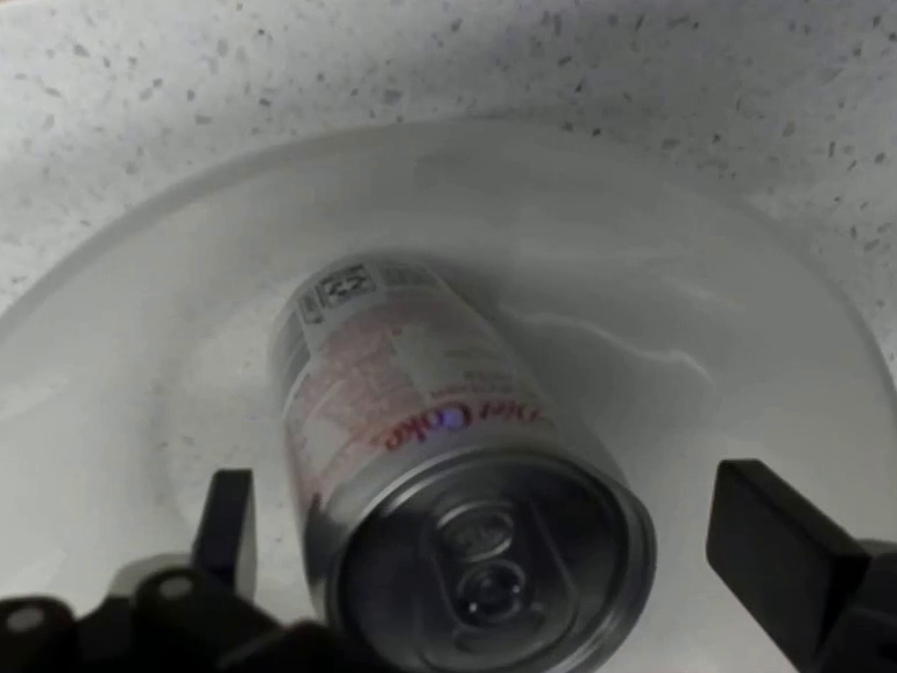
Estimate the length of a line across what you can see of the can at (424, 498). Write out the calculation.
Real size ≈ 5.1 cm
Edges: (313, 603), (540, 390)
Apparent size = √((540 − 313)² + (603 − 390)²) = 311 px
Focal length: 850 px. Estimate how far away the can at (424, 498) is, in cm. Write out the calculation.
Depth = focal length × real size / apparent size = 850 × 5.1 / 311 = 13.9 cm
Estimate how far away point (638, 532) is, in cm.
13.7
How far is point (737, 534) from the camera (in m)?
0.146
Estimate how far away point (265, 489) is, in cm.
24.5
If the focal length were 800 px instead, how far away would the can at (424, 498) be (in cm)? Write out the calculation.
Depth = focal length × real size / apparent size = 800 × 5.1 / 311 = 13.1 cm
